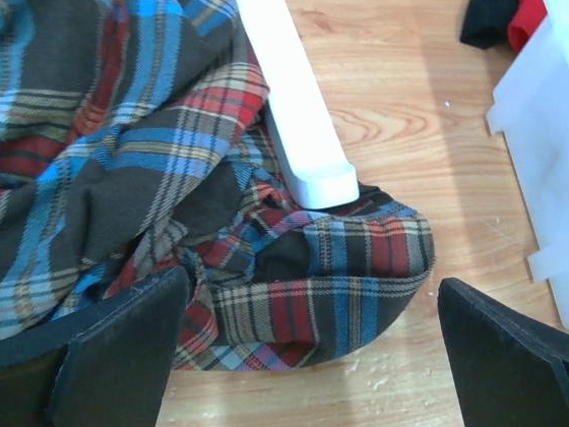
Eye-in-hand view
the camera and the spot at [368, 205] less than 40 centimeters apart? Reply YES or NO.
YES
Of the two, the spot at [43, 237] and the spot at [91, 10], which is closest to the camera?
The spot at [43, 237]
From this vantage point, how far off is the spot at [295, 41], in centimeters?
24.9 centimeters
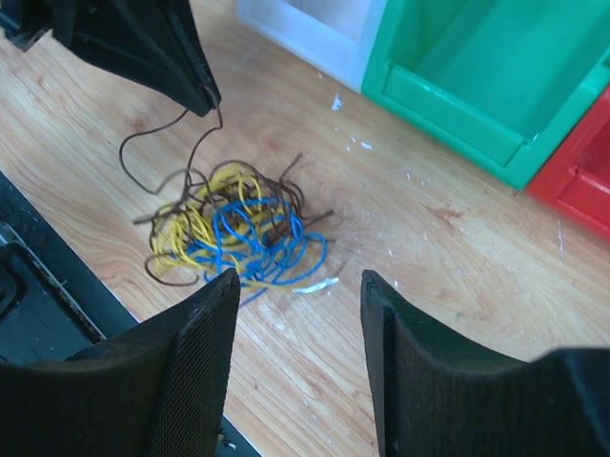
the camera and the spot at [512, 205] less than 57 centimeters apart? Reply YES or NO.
YES
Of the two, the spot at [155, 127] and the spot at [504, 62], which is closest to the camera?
The spot at [504, 62]
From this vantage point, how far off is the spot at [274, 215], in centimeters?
27.0 centimeters
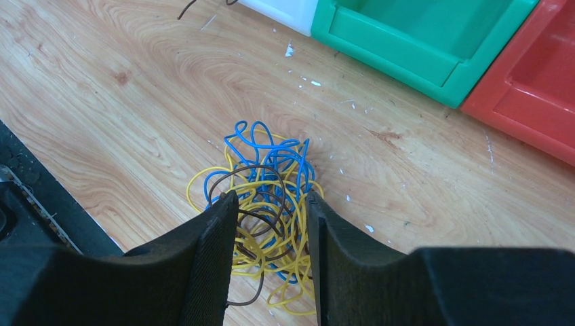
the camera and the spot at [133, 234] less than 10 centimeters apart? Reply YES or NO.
NO
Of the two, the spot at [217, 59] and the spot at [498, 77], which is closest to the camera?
The spot at [498, 77]
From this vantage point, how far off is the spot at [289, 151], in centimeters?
21.5 centimeters
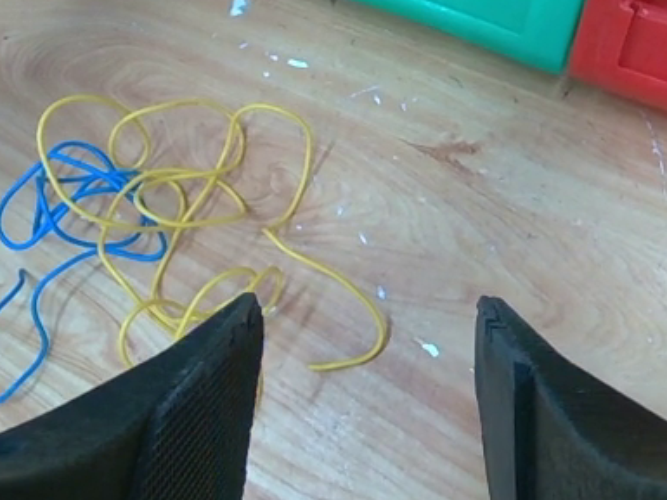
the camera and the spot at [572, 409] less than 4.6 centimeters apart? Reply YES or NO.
NO
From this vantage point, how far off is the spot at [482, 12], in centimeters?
23.7 centimeters
